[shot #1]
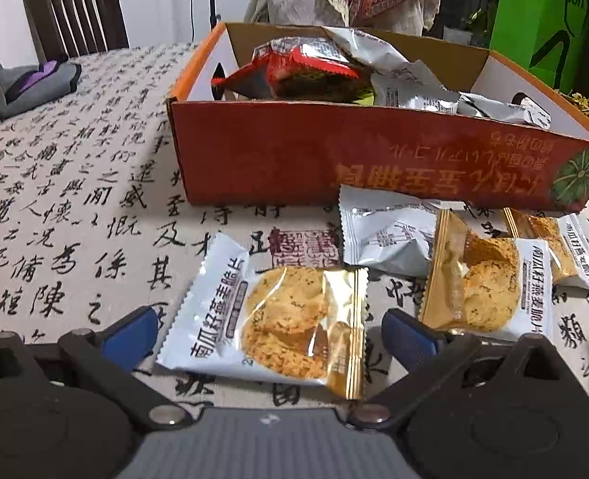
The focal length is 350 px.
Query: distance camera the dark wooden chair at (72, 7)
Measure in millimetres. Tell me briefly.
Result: It's roughly 592 millimeters from the lens.
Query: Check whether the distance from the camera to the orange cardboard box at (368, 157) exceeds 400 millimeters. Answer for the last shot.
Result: No
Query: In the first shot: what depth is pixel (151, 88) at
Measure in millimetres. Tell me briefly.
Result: Around 352 millimeters.
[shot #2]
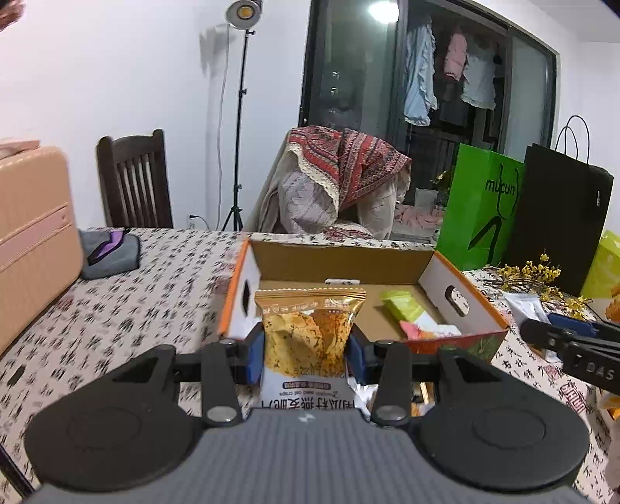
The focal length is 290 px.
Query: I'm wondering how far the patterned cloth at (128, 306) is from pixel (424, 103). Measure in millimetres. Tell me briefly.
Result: I'd say 2659 millimeters.
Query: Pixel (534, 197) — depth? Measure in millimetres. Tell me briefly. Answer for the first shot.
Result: 217 millimeters or so.
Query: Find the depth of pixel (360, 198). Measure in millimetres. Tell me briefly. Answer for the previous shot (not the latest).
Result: 201 millimeters.
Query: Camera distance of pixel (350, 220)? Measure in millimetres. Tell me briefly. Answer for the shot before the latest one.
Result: Maybe 194 millimeters.
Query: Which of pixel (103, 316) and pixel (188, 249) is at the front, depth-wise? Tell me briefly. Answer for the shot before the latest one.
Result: That would be pixel (103, 316).
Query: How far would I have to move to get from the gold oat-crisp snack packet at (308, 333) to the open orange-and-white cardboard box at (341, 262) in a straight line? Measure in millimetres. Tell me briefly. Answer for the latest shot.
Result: Roughly 349 millimeters.
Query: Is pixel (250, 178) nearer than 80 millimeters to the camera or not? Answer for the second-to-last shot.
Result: No
